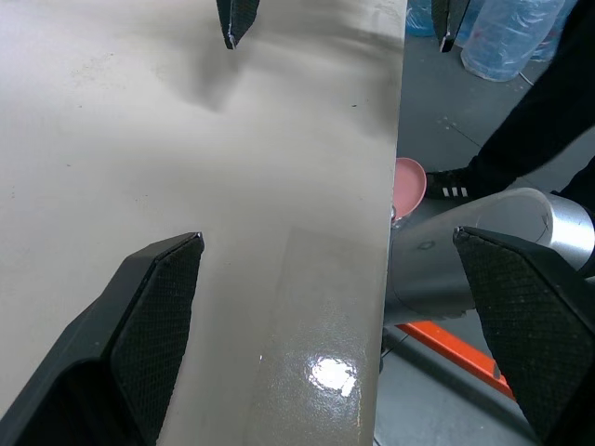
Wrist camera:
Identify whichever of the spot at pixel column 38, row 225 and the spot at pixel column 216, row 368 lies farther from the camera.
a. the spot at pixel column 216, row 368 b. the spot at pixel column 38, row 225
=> b
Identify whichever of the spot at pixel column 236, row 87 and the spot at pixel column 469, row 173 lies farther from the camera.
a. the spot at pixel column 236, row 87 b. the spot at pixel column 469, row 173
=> b
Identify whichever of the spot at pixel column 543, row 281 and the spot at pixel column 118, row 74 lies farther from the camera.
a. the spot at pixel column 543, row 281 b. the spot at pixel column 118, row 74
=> b
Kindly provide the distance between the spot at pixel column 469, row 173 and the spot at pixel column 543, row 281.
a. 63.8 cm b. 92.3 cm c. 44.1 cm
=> b
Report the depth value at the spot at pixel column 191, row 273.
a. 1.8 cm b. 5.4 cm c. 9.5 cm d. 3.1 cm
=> c
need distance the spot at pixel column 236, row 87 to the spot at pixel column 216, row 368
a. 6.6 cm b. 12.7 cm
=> b
